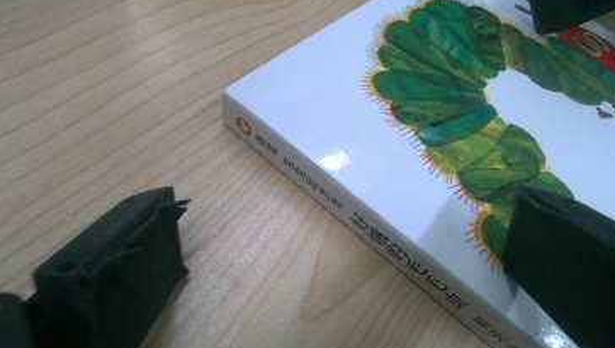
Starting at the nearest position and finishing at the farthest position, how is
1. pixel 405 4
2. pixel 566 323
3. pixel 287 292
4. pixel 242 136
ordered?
1. pixel 566 323
2. pixel 287 292
3. pixel 242 136
4. pixel 405 4

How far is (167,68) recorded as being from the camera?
0.136m

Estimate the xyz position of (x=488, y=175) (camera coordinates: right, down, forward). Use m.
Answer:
(0.055, 0.001, 0.112)

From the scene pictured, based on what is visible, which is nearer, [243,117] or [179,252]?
[179,252]

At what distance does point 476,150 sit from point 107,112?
0.122 m

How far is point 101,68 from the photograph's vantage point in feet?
0.425

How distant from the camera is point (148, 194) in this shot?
0.079 metres

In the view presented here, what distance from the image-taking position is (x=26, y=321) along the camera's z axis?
0.049 metres

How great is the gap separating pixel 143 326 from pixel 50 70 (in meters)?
0.102

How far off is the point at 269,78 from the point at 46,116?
7.1cm

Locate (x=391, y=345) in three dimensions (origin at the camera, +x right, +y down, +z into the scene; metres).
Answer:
(0.023, 0.046, 0.098)

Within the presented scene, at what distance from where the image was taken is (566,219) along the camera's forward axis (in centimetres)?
7.1

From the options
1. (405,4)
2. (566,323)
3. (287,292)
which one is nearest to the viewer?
(566,323)

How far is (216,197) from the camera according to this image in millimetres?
112

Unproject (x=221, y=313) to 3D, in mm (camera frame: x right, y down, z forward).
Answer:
(-22, 36, 95)

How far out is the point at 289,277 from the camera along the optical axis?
0.338 ft

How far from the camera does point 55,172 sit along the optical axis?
0.107 m

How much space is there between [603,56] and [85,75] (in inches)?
8.61

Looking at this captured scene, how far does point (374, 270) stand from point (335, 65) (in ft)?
0.233

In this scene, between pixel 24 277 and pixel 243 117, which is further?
pixel 243 117

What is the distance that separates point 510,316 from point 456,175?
0.138ft

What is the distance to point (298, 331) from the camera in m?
0.096

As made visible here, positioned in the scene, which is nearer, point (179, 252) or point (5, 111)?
point (179, 252)
